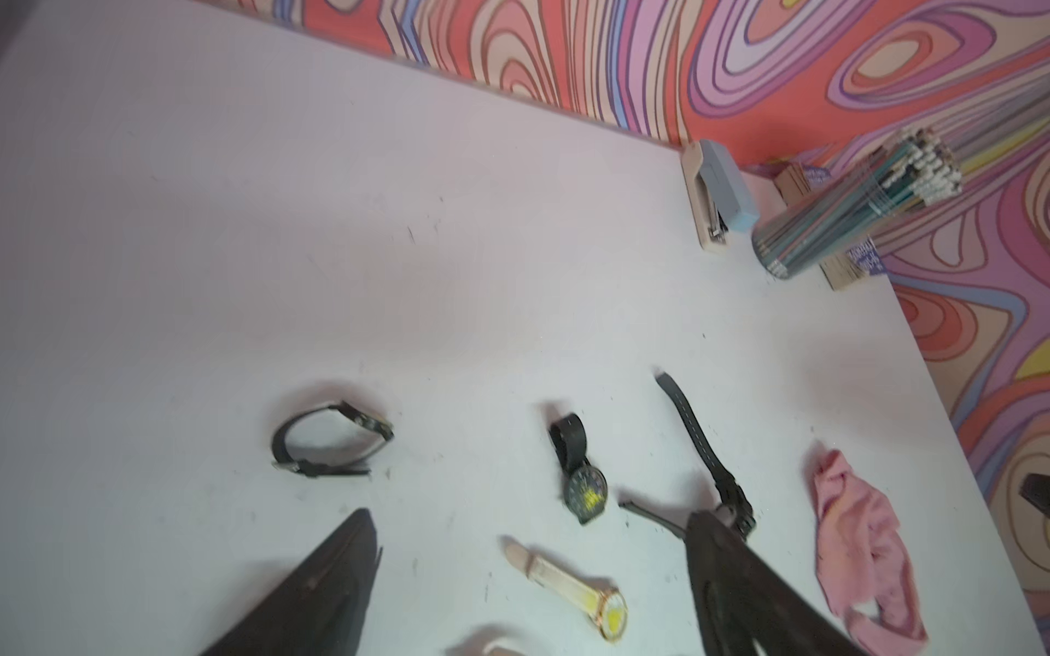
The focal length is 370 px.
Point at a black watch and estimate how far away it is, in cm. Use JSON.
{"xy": [585, 481], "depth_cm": 31.1}
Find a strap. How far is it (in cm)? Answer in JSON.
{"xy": [730, 493], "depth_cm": 33.7}
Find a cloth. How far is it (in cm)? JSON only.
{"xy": [862, 554], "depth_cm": 38.0}
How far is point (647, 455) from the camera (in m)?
0.355
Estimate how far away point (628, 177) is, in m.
0.488
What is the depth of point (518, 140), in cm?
44.1
